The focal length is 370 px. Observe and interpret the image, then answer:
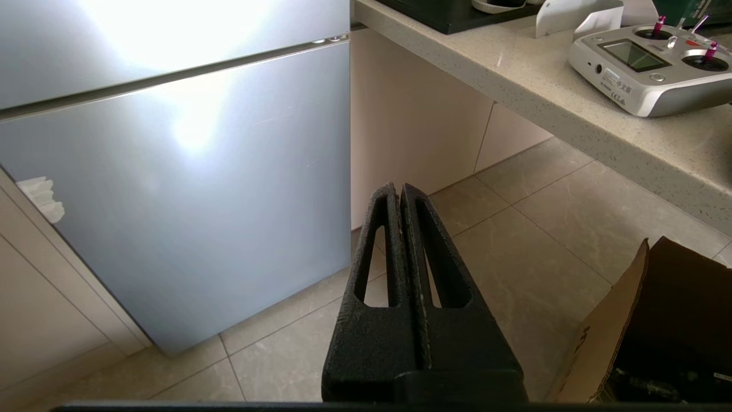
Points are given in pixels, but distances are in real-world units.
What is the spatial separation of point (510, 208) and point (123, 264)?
134.1cm

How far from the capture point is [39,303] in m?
0.813

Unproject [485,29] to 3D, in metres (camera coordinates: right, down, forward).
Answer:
(0.210, -0.309, 0.655)

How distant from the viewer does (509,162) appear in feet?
5.647

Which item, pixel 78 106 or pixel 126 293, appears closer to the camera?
pixel 78 106

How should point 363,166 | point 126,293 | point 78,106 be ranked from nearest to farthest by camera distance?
point 78,106 → point 126,293 → point 363,166

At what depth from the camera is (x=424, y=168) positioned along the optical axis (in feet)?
4.294

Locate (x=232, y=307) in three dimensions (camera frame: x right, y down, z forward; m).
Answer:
(-0.384, 0.294, 1.058)

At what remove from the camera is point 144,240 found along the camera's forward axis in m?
0.765

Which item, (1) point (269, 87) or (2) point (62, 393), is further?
(2) point (62, 393)

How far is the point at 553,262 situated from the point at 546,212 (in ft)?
0.855

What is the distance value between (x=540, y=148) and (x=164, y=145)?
1659mm

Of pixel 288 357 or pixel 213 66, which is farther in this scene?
pixel 288 357

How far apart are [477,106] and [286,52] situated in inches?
30.55

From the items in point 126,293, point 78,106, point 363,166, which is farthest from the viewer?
point 363,166

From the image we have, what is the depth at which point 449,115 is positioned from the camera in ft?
3.969

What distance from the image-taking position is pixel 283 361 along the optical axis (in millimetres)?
1066

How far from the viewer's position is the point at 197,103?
0.658 meters

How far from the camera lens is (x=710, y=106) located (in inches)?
18.11

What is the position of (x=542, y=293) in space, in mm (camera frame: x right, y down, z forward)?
(593, 301, 1245)

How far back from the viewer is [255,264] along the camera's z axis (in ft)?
3.271

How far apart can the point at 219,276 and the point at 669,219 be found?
1.685m

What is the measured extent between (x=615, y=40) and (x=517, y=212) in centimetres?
106.6
